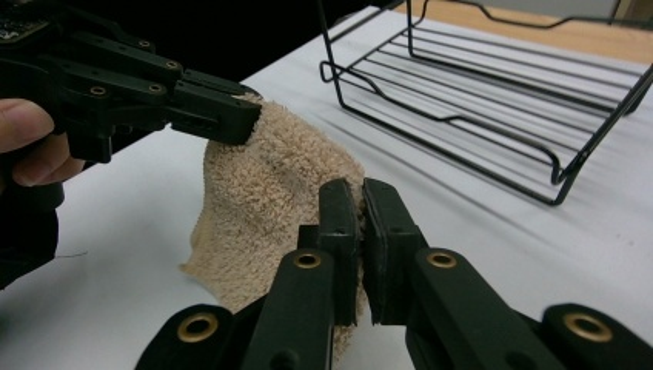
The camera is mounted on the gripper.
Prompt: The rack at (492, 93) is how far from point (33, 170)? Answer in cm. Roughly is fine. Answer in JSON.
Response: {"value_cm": 32}

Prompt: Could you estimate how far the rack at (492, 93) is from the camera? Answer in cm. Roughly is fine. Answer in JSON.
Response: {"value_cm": 29}

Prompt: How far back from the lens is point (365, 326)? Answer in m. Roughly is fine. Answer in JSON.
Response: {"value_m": 0.18}

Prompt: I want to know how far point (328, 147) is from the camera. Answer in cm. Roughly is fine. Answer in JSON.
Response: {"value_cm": 14}

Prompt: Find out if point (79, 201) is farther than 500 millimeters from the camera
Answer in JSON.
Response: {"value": false}

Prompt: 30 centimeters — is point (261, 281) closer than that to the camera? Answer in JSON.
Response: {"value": true}

